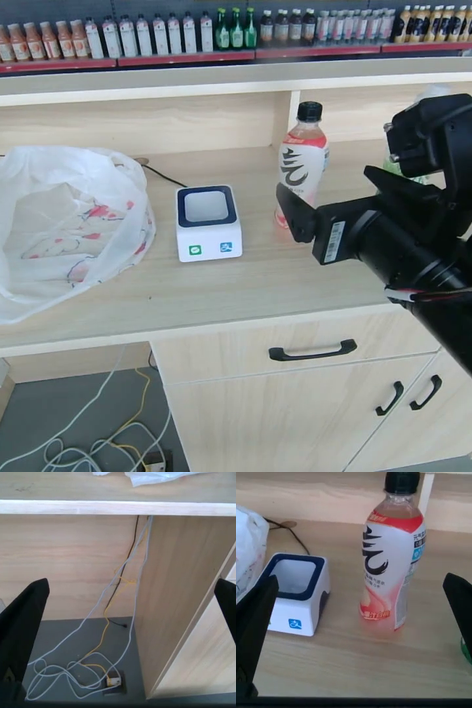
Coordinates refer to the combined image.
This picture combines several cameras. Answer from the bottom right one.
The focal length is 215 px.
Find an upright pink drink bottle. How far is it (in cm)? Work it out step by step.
Location: (393, 557)
Endpoints: (363, 546), (422, 552)
Apparent size = sqrt((422 - 363)^2 + (552 - 546)^2) = 59 px
Actual size: about 6.0 cm
Distance = focal length * actual size / apparent size = 215 * 6.0 / 59 = 21.9 cm
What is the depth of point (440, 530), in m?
0.546
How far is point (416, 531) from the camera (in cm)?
19.9
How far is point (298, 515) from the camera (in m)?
0.606
